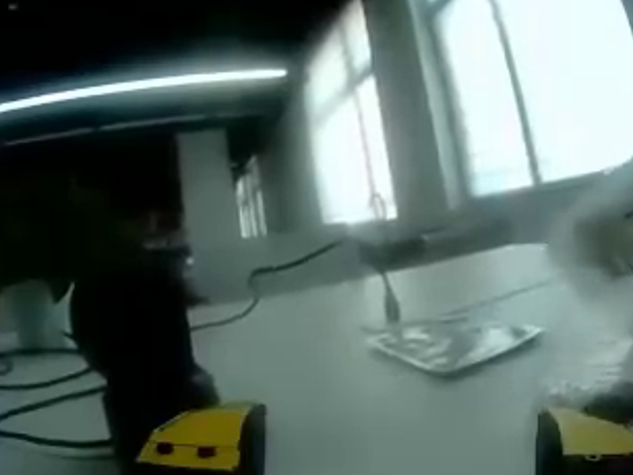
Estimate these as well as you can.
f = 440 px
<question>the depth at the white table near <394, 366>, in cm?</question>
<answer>35.4 centimeters.</answer>
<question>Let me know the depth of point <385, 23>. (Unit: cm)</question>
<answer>261.9 centimeters.</answer>
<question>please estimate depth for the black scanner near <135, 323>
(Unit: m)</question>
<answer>0.226 meters.</answer>
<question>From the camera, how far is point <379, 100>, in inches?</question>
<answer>111.8 inches.</answer>
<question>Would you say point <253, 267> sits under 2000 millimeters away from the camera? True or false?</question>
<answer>True.</answer>
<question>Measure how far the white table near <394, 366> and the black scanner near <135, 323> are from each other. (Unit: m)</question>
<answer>0.218 meters.</answer>
